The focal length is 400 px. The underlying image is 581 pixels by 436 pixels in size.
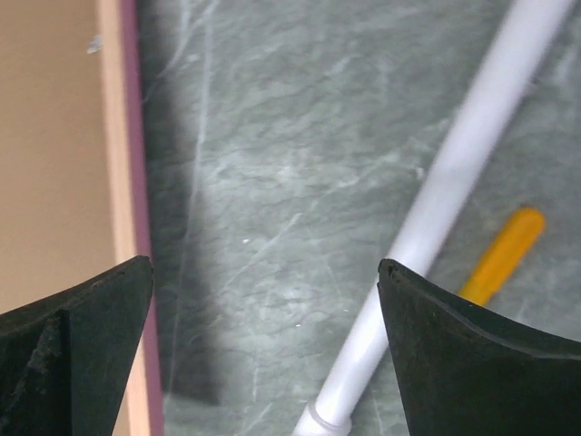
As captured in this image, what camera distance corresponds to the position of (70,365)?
90 mm

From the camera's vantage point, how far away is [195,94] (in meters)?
0.282

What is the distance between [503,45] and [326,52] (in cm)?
10.0

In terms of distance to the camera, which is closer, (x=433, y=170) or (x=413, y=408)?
(x=413, y=408)

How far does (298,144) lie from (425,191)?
89mm

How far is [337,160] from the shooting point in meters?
0.261

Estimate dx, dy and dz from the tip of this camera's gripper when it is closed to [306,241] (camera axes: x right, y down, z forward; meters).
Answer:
(0.021, -0.002, 0.128)

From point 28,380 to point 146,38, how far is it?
0.891ft

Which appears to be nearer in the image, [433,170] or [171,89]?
[433,170]

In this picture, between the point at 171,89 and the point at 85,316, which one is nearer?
the point at 85,316

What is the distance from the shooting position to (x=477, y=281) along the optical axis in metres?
0.235

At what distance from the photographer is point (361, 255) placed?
0.268m

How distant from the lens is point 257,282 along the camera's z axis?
29.5 cm

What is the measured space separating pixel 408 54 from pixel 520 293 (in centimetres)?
16.0

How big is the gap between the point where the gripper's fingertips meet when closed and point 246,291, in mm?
156

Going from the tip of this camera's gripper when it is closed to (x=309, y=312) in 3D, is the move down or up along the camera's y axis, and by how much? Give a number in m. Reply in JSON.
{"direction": "down", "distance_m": 0.050}

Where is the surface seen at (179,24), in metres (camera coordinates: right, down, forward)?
(-0.079, -0.137, 0.276)

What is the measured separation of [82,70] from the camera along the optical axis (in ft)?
0.956

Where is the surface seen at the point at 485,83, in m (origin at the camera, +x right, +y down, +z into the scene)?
(0.101, -0.070, 0.206)

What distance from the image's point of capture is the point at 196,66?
10.94 inches

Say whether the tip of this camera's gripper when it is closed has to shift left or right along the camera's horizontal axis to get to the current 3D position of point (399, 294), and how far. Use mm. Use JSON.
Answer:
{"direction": "right", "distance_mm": 44}

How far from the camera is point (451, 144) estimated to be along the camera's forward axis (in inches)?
8.54

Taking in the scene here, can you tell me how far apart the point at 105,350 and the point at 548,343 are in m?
0.105

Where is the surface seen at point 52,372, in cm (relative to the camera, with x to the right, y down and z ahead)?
(-5.2, 3.4, 8.3)

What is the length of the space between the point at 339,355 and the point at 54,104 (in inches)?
10.96

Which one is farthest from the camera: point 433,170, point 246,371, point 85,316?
point 246,371

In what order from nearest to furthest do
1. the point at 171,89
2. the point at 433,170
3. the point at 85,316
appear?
the point at 85,316
the point at 433,170
the point at 171,89
